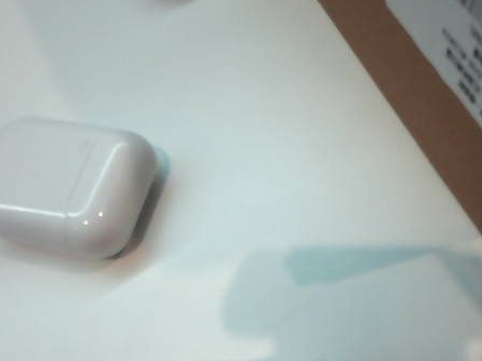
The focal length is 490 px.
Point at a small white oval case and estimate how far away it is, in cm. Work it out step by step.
Position in the image: (61, 188)
Edges: (46, 251), (74, 123)
Size in the image = sqrt((74 - 46)^2 + (251 - 123)^2) = 131 px
True size: about 4.1 cm
Distance from the camera = focal length * true size / size in the image = 490 * 4.1 / 131 = 15.3 cm
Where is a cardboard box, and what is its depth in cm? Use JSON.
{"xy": [470, 69], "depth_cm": 11.7}
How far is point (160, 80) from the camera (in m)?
0.186
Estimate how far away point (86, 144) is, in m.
0.151
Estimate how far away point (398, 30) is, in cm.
14.4
